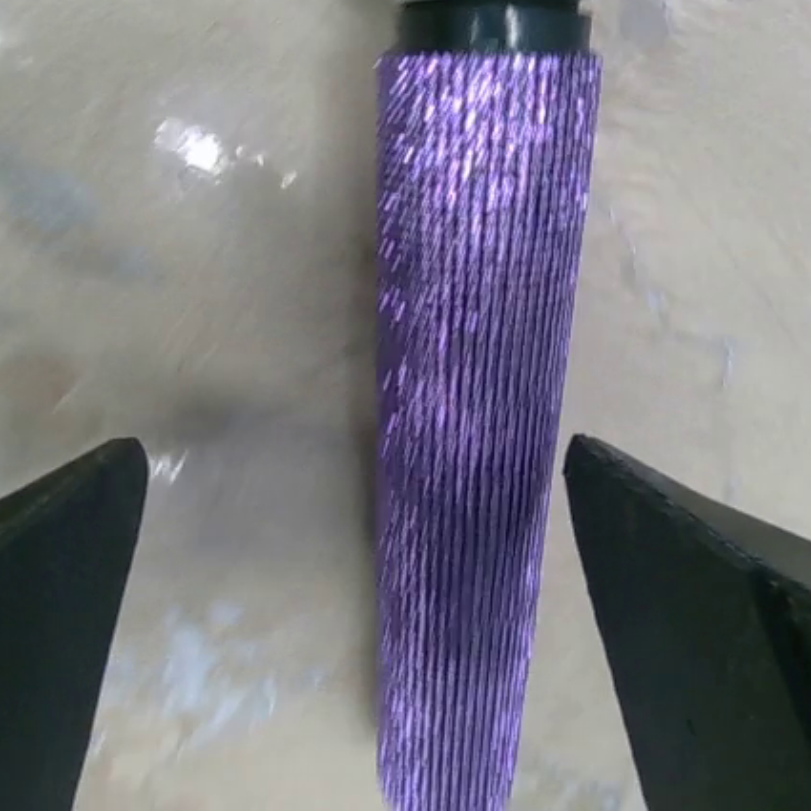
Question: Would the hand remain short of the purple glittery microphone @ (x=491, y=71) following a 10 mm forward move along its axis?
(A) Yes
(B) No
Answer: A

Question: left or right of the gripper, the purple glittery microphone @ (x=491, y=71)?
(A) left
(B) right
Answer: B

